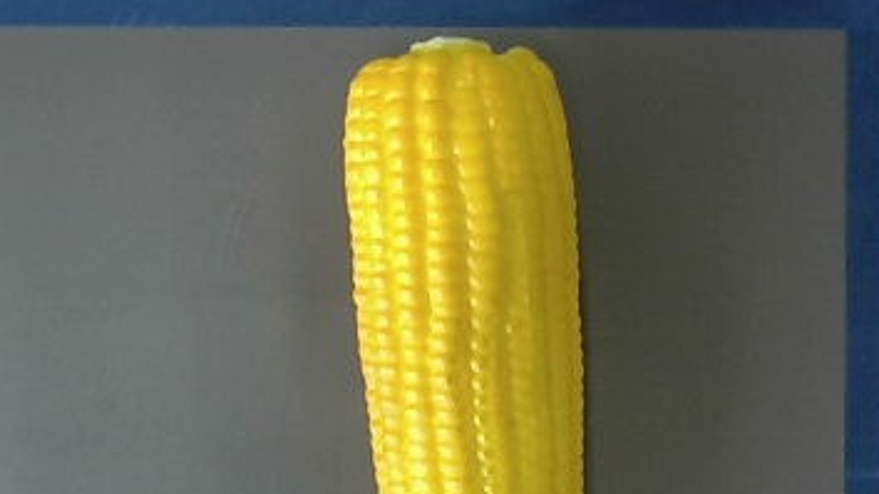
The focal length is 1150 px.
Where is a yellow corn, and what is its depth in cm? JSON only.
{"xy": [458, 152], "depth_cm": 23.8}
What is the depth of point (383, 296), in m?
0.25
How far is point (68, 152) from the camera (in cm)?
28.1
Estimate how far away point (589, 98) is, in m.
0.28
